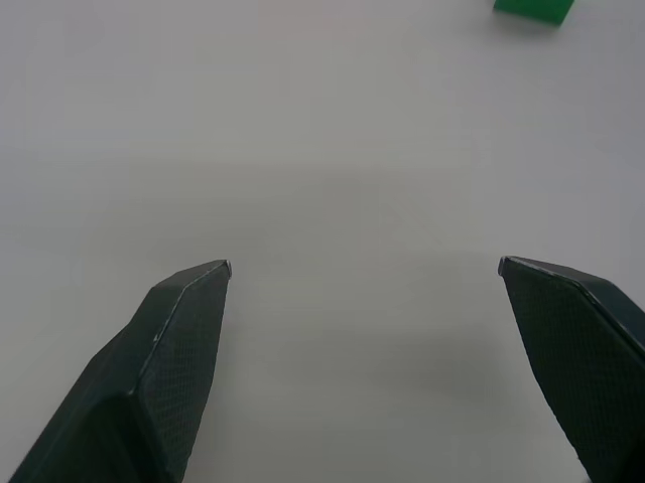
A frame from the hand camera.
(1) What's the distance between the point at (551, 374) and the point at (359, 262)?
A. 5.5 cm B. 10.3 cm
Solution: A
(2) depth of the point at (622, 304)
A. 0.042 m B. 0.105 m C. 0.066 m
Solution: C
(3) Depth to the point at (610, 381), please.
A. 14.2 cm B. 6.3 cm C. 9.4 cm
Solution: B
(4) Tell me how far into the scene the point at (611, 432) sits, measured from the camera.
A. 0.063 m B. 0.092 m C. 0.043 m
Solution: A
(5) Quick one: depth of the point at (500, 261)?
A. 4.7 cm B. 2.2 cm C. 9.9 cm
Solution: C
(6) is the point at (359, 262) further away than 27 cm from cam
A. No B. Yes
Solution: A
